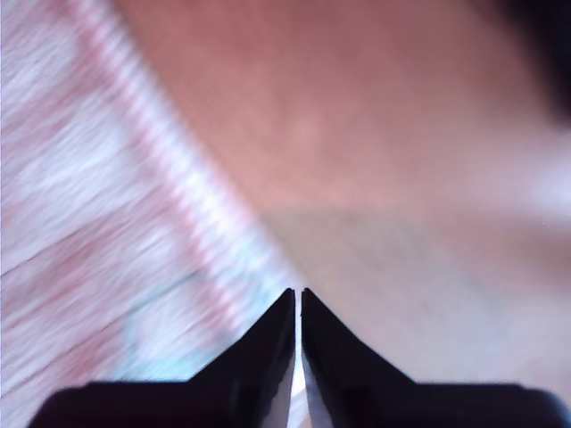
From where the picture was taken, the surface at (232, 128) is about 0.197 meters away.
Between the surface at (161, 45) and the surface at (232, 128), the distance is 0.050 meters.
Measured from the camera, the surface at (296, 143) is 0.205 meters away.
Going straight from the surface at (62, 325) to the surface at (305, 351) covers 0.127 meters.
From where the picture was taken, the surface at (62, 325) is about 0.179 meters away.
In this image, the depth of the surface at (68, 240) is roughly 0.179 meters.
